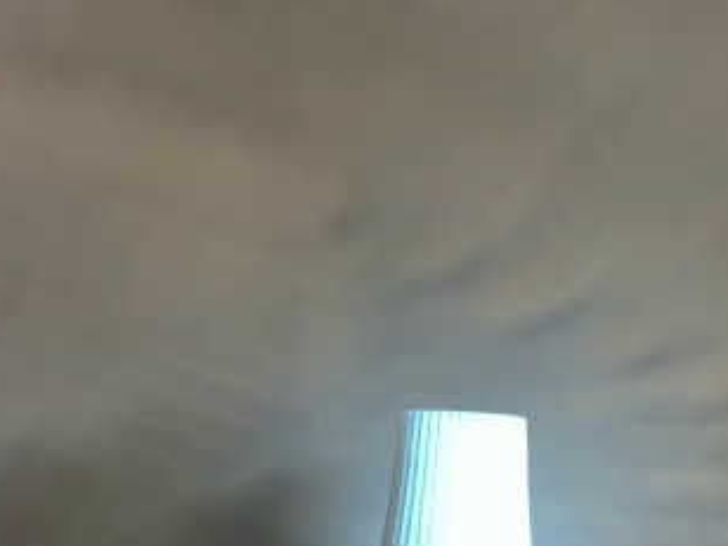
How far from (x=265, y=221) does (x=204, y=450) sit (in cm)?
5.9

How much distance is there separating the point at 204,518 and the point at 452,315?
76 mm

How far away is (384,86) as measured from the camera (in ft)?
0.727

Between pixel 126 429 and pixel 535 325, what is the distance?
10.2cm

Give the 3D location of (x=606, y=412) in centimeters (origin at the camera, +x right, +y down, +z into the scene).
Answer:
(6.3, 3.6, 19.2)

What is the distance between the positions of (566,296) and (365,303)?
5.5 centimetres

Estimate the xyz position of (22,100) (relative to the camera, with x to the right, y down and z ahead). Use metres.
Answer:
(-0.081, -0.041, 0.198)

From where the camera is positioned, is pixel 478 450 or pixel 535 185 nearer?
pixel 478 450

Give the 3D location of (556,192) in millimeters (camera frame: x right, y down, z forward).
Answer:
(56, -23, 218)

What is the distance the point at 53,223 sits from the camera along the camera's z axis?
186mm

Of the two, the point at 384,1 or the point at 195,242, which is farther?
the point at 384,1

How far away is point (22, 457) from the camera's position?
0.164m

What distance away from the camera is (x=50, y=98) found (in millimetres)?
200

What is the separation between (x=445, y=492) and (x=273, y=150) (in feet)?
0.446

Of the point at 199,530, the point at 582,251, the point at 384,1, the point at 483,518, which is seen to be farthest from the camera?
the point at 384,1

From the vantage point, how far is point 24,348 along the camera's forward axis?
173 millimetres

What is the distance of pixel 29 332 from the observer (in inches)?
6.88

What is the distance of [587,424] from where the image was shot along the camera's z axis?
0.189 meters

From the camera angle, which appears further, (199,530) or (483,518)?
(199,530)

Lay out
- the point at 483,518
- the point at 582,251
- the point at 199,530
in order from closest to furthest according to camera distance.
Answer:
1. the point at 483,518
2. the point at 199,530
3. the point at 582,251

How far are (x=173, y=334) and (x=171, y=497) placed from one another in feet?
0.120

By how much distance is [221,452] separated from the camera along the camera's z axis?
171 millimetres

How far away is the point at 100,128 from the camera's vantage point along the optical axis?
19.9 cm
